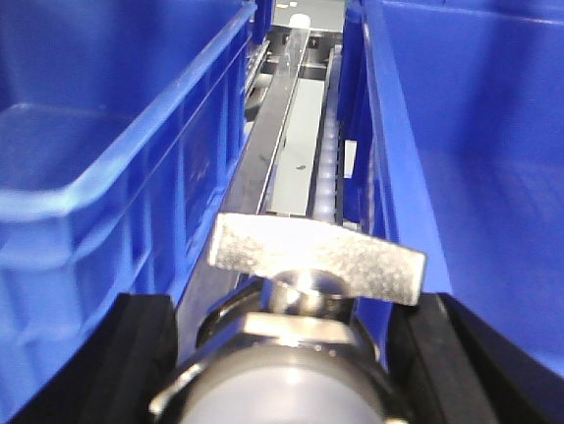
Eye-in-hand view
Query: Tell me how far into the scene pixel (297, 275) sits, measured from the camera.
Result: 10.4 cm from the camera.
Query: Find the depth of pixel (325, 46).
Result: Somewhere near 112.9 cm.
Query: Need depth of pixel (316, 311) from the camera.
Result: It's roughly 10.2 cm from the lens.
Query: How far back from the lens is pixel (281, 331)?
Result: It's roughly 9.7 cm from the lens.
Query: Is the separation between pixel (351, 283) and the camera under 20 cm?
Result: Yes.
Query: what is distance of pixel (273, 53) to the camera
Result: Its depth is about 110.8 cm.
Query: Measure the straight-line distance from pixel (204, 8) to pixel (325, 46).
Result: Close to 62.6 cm.
